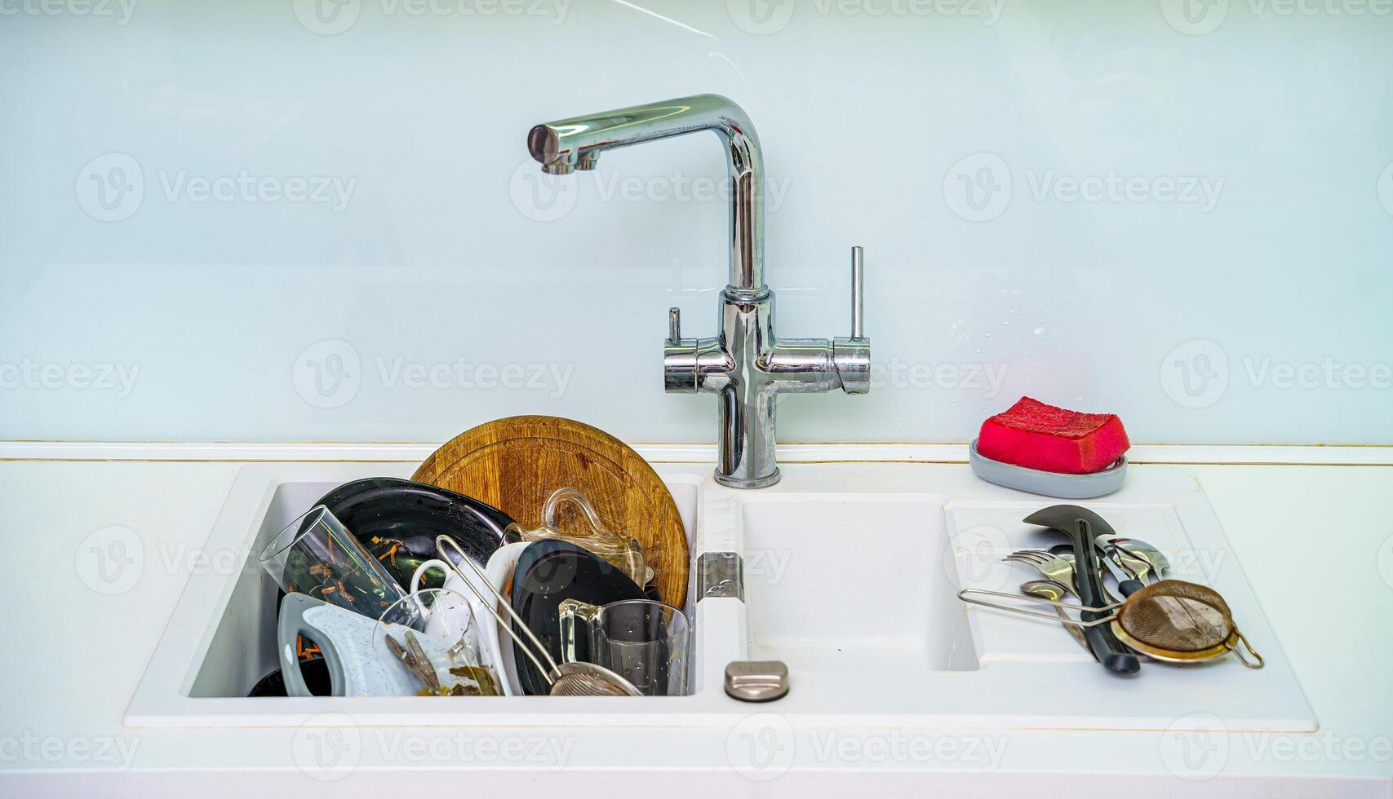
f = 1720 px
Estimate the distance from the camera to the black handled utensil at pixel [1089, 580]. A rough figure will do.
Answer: 1.2 metres.
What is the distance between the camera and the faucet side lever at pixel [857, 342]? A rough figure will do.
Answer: 1.3 metres.
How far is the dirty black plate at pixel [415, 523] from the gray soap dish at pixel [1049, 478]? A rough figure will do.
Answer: 0.5 metres.
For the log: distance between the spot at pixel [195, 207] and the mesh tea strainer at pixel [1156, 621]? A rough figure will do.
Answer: 0.8 metres.
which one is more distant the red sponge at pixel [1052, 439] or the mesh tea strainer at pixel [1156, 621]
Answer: The red sponge.
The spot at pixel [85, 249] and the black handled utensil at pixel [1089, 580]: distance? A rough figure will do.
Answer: 0.8 metres.
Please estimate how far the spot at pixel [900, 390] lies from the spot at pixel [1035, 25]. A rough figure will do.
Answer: 0.3 metres.
